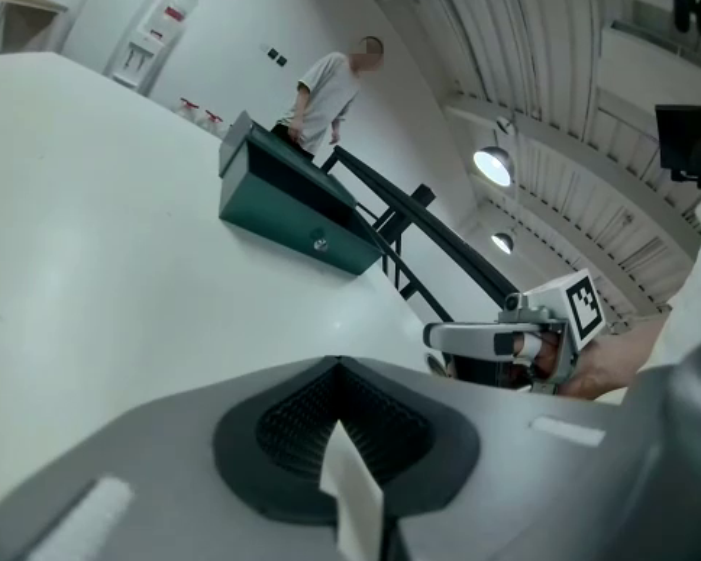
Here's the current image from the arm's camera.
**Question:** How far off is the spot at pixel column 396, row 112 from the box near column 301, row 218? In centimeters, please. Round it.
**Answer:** 305

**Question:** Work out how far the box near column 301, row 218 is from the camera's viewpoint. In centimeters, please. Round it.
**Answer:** 23

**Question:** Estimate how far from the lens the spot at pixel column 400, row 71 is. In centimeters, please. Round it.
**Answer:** 199

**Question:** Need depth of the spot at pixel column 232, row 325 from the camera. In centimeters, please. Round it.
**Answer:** 14

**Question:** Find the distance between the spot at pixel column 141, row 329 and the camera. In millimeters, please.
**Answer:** 86

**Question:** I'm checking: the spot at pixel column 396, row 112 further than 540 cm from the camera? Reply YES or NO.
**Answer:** NO.

